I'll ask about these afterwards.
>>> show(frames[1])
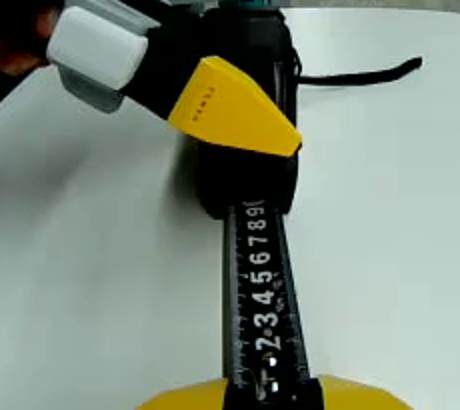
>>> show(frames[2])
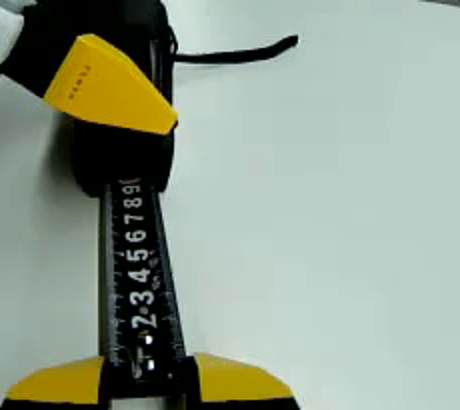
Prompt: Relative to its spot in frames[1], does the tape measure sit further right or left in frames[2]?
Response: left

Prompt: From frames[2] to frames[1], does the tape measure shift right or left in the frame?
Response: right

